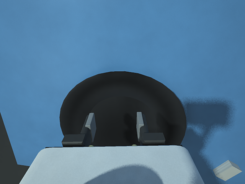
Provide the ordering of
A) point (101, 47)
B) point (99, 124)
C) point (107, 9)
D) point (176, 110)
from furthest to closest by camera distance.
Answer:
1. point (99, 124)
2. point (176, 110)
3. point (101, 47)
4. point (107, 9)

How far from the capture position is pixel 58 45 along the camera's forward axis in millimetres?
194

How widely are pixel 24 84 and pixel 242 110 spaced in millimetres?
350

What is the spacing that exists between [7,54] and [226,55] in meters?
0.31

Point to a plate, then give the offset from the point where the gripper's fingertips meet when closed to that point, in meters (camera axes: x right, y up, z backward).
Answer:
[121,108], offset (0.006, 0.005, -0.073)

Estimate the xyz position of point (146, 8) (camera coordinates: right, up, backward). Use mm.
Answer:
(29, 99, -168)

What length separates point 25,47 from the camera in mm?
198

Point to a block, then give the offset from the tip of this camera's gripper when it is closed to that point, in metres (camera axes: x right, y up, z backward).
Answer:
(227, 170), offset (0.210, -0.120, -0.113)

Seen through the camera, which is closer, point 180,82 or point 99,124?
point 180,82

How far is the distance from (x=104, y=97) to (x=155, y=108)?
83 mm

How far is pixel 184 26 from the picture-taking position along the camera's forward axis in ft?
0.57

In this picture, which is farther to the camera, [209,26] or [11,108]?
[11,108]

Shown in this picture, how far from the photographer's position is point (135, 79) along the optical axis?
19.5 centimetres

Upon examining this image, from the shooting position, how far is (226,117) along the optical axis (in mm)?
232

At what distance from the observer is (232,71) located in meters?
0.20

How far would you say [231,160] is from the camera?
276 mm

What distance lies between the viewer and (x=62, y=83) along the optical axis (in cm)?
22.2

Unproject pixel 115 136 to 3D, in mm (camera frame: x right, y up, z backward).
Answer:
(-13, -84, -262)

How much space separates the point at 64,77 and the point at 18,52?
71mm
